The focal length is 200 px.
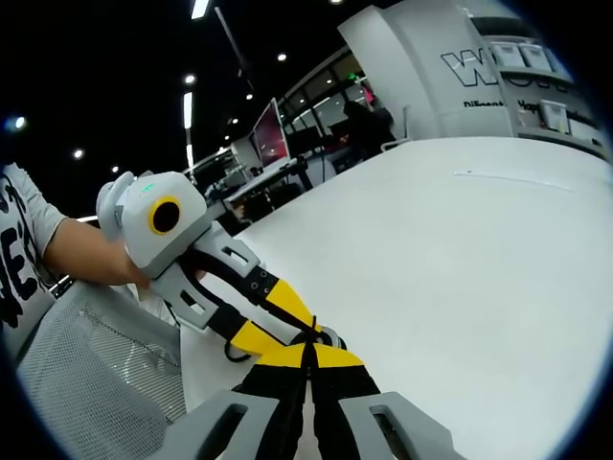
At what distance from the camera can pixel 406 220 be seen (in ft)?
0.87

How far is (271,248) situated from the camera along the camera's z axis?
37.7cm

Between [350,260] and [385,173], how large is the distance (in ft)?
1.27

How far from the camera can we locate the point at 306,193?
2.211 ft

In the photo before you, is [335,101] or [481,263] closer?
[481,263]

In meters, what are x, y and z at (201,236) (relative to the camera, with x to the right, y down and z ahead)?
(-0.094, -0.008, 0.161)

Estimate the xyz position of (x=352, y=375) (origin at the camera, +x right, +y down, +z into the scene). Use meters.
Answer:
(0.019, 0.056, 0.072)

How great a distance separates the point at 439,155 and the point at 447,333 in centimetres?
60.6

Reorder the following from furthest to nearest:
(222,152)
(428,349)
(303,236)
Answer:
(222,152)
(303,236)
(428,349)

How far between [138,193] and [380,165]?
68.9 cm

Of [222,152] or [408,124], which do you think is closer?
[408,124]

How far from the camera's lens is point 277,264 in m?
0.31

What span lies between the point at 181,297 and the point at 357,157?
2203 mm

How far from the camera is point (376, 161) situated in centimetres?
71.1

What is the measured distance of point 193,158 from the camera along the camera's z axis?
4.19 metres

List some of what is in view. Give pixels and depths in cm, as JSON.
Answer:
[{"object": "wheel", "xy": [331, 336], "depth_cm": 13.4}]

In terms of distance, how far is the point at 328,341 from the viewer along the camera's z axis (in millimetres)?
133

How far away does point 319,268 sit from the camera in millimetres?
255
